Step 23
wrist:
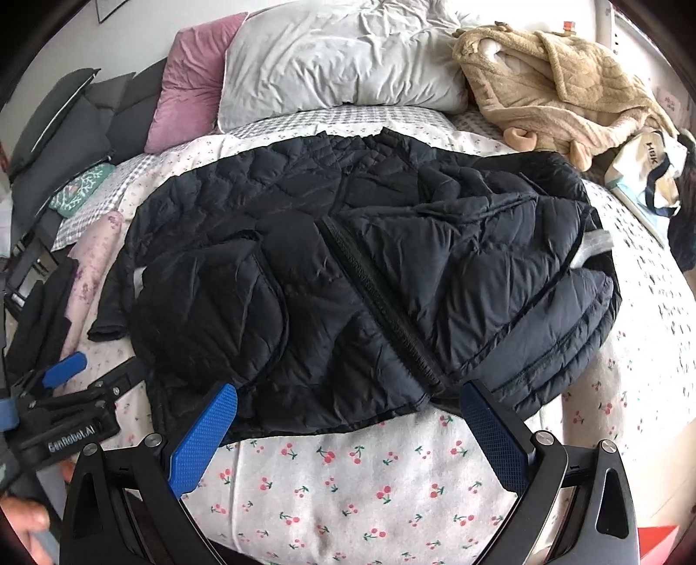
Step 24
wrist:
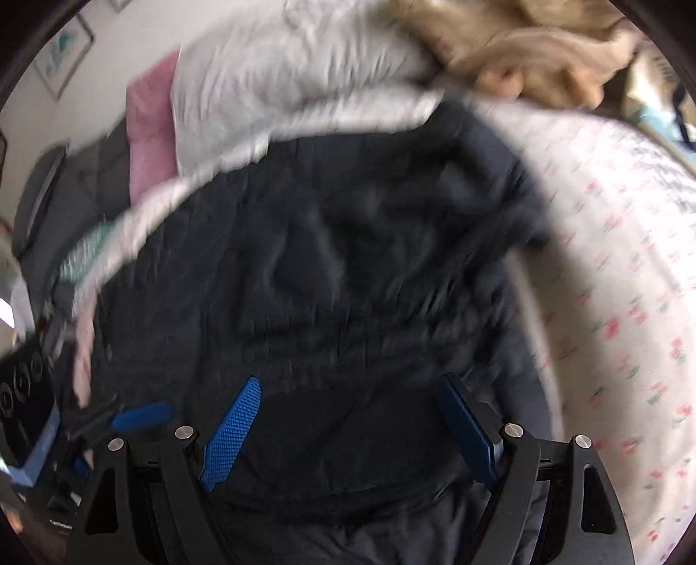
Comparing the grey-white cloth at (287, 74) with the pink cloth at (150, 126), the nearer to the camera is the grey-white cloth.
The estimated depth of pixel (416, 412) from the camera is 15 cm.
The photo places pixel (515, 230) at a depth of 15 cm.
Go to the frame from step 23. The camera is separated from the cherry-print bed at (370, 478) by 18 cm.
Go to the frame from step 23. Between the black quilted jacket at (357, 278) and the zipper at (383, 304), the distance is 2 cm.
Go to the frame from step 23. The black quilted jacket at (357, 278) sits 16 cm from the camera.
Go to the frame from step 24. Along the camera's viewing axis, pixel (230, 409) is 8 cm out.
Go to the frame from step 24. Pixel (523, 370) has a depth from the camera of 14 cm.
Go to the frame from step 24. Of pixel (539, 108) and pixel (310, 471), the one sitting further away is pixel (539, 108).
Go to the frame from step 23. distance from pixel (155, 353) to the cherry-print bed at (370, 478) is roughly 28 cm
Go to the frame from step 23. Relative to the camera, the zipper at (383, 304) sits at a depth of 16 cm.
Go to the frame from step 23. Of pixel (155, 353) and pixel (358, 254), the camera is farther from pixel (155, 353).
